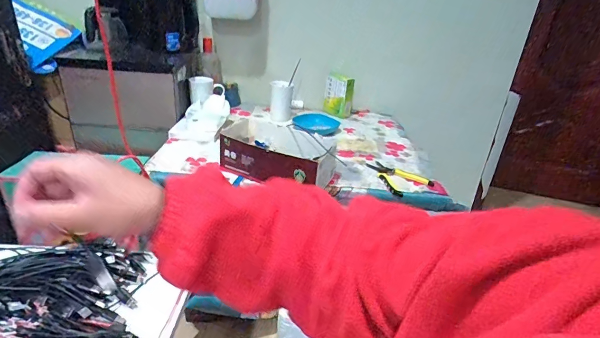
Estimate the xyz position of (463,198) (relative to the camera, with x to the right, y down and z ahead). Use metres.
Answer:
(0.900, 0.163, 2.000)

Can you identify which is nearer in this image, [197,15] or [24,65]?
[24,65]

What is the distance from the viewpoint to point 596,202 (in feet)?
5.607

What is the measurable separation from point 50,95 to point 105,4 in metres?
0.307

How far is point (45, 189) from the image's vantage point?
32.2cm

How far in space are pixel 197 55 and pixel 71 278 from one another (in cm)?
84.3

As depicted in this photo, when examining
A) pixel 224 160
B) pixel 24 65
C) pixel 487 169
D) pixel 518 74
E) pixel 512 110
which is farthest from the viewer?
pixel 487 169

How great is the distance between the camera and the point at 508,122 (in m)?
1.548

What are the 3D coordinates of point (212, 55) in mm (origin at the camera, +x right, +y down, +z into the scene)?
(-289, -375, 1197)

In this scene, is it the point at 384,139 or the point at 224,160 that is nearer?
the point at 224,160

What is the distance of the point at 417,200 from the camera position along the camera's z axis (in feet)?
2.818

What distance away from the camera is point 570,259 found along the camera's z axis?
0.218 m

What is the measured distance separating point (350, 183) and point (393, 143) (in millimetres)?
310

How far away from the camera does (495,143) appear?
5.537ft

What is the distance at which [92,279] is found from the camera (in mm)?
519

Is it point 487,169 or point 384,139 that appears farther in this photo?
point 487,169

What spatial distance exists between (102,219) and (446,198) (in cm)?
75.3

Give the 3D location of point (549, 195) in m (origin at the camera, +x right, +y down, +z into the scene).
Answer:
(1.259, 0.135, 1.829)

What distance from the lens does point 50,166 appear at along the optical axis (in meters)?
0.301

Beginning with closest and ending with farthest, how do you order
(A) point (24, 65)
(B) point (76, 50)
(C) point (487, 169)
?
(A) point (24, 65)
(B) point (76, 50)
(C) point (487, 169)

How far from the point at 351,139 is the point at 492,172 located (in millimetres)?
1094

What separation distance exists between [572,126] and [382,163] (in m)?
1.084

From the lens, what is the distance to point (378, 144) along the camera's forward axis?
3.595 ft
